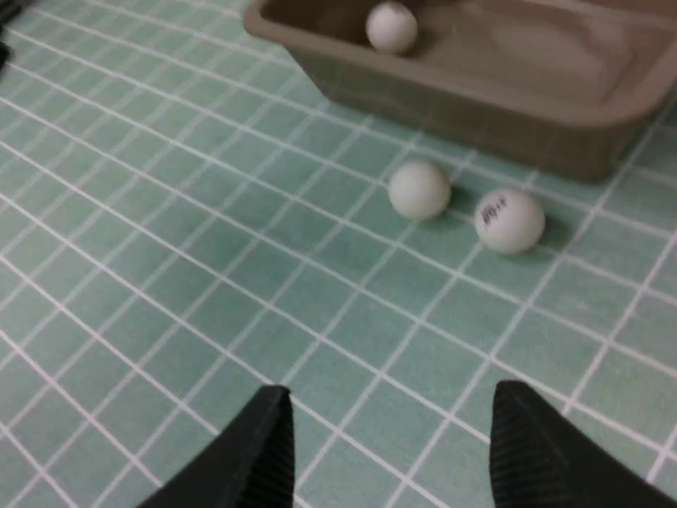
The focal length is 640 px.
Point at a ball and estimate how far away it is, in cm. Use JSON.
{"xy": [510, 219], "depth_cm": 37.5}
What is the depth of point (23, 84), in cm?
70.8
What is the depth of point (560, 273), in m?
0.385
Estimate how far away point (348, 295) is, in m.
0.415
